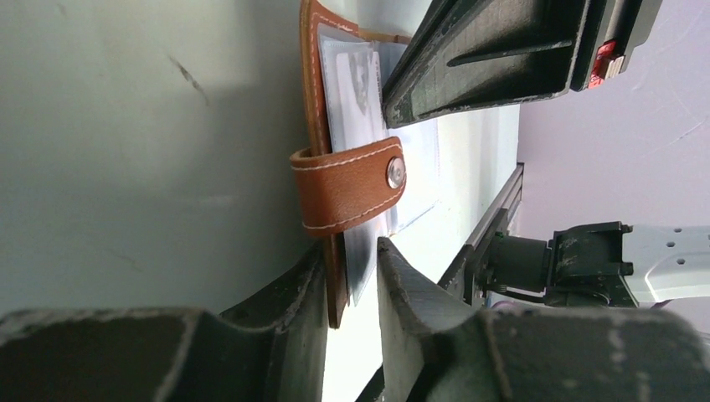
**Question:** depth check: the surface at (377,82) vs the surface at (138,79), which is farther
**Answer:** The surface at (377,82).

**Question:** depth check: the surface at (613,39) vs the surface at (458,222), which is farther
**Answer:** The surface at (458,222).

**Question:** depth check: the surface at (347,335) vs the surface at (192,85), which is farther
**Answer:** The surface at (347,335).

